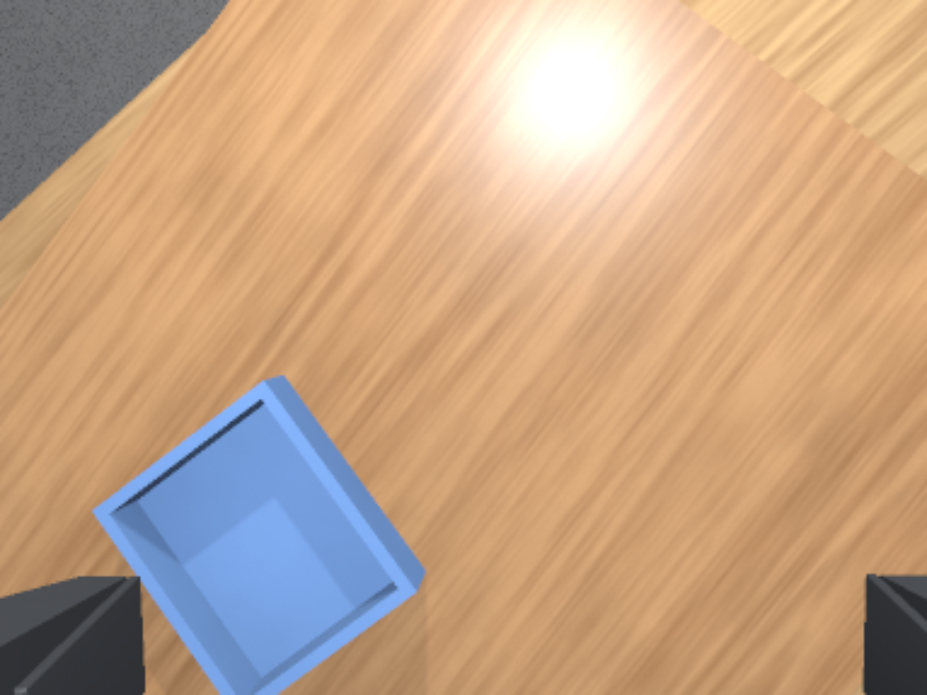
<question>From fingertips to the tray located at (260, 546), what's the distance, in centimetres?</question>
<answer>Roughly 27.7 cm.</answer>
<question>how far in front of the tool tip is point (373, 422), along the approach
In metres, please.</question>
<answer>Roughly 0.249 m.</answer>
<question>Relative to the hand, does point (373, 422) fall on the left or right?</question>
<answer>Left.</answer>
